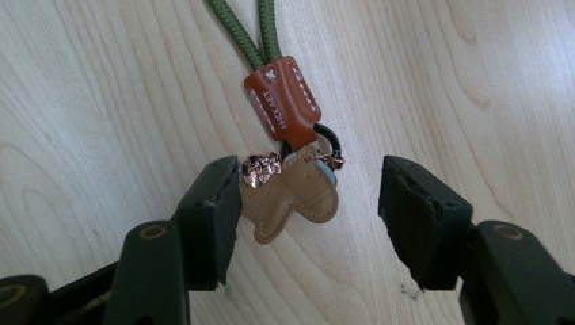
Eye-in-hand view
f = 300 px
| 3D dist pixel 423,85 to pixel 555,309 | 0.120 metres |
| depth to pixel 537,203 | 0.165 metres |
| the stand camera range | Stand not visible |
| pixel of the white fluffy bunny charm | Not in view |
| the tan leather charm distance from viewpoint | 0.128 metres |
